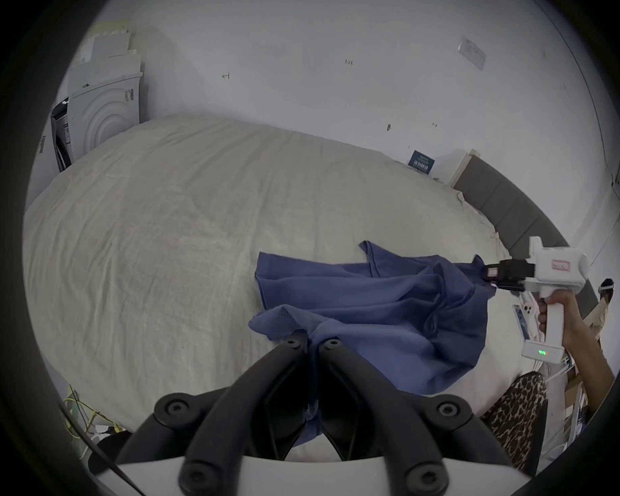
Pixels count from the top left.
Checking: how far is the point at (189, 270) from my camera right now in cm? Roughly is fine. Leave out the unit. -> 24
Checking: how far is the point at (478, 244) from my camera right now in cm? Roughly is fine. Leave out the unit. -> 54
Checking: how far is the point at (410, 108) from my camera right now in cm? Roughly is fine. Leave out the unit. -> 80
Checking: how far is the point at (332, 302) from my camera right now in cm? Roughly is fine. Leave out the unit. -> 24
Checking: how far is the point at (425, 142) from my camera right now in cm? Roughly is fine. Leave out the unit. -> 94
